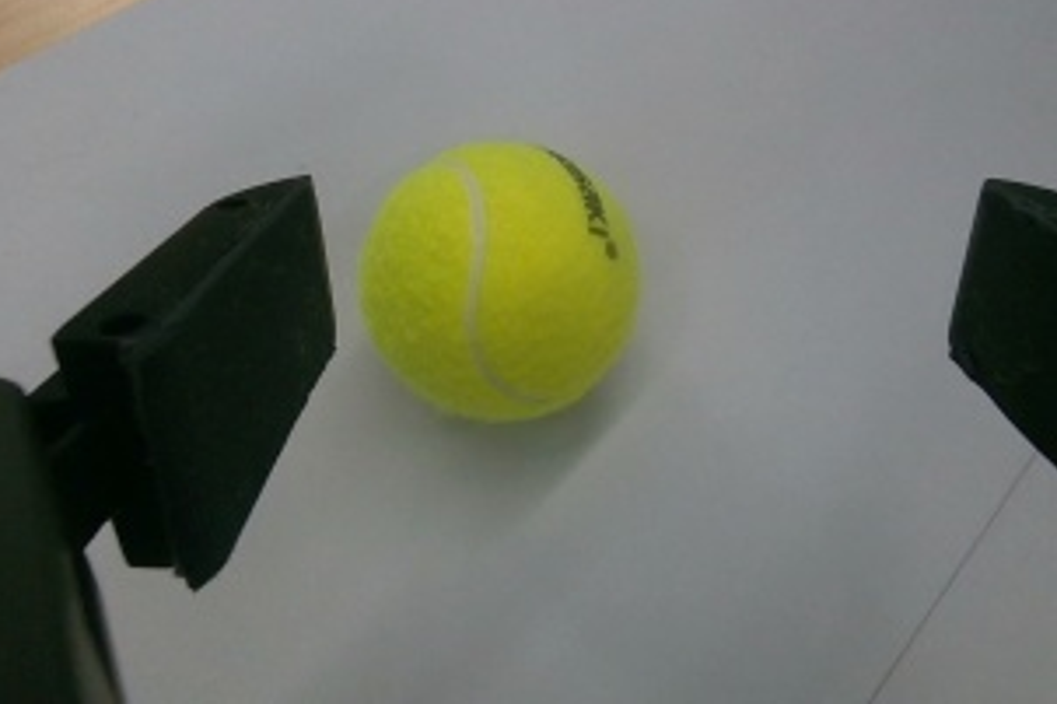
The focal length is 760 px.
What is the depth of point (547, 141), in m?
0.242
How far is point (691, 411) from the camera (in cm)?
20.9
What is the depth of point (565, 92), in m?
0.252
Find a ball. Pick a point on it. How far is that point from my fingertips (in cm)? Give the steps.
Where the fingertips would meet: at (628, 250), depth ≈ 10.8 cm
Ball: at (498, 281), depth ≈ 15.5 cm
Forward = object depth - fingertip depth = 15.5 - 10.8 = 4.7 cm
Right of the fingertips ≈ -2.4 cm
Down from the fingertips ≈ 0.4 cm
Distance = sqrt(forward^2 + right^2 + down^2) = sqrt(4.7^2 + (-2.4)^2 + 0.4^2) = 5.3 cm
